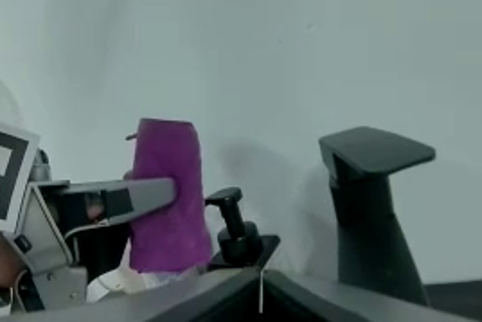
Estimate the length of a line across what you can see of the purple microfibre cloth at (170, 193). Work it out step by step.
Actual size ~ 13.8 cm
Opposite edges: (170, 121), (170, 270)
Size in pixels = 270 - 121 = 149 px
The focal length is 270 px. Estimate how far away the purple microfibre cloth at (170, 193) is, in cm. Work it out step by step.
Depth = focal length * actual size / size in pixels = 270 * 13.8 / 149 = 25.0 cm
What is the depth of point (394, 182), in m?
0.24
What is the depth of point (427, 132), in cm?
21.7
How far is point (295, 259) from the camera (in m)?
0.31
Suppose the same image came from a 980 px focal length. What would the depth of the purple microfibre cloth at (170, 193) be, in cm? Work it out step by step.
Depth = focal length * actual size / size in pixels = 980 * 13.8 / 149 = 90.8 cm
